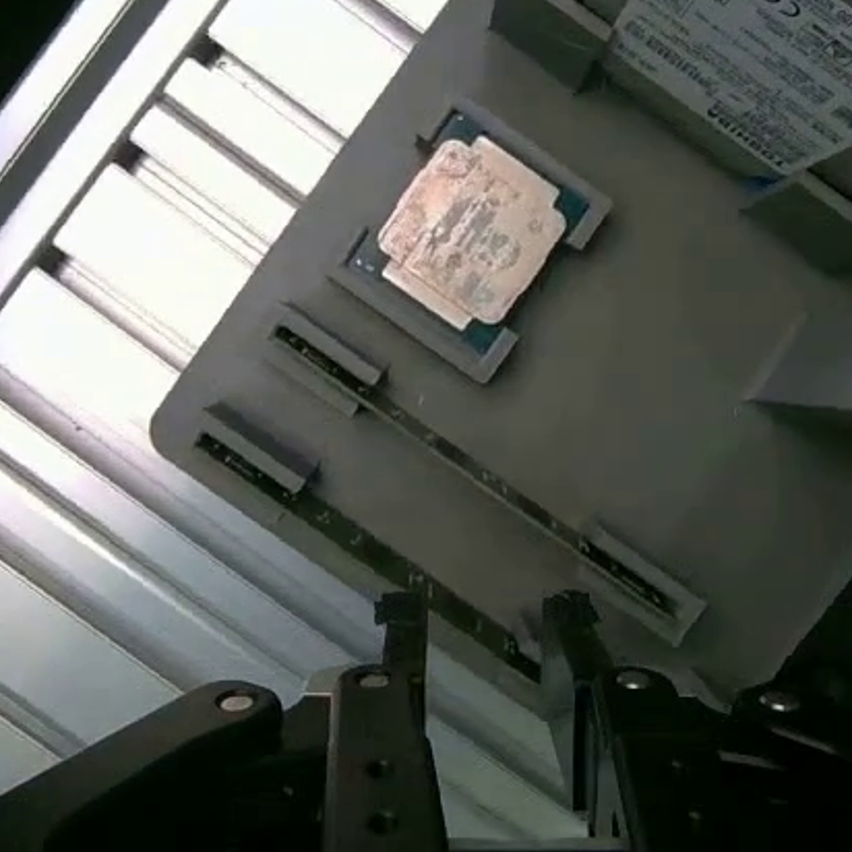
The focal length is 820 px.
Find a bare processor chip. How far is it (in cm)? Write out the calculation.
Position in the image: (474, 234)
Opposite edges: (421, 303), (520, 162)
Size in the image = sqrt((520 - 421)^2 + (303 - 162)^2) = 172 px
Real size ≈ 4.9 cm
Distance from the camera = focal length * real size / size in the image = 820 * 4.9 / 172 = 23.4 cm
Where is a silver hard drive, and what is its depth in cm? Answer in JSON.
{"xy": [801, 7], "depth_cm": 15.4}
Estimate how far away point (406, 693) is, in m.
0.103
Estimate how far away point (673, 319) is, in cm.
24.4
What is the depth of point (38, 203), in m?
0.248
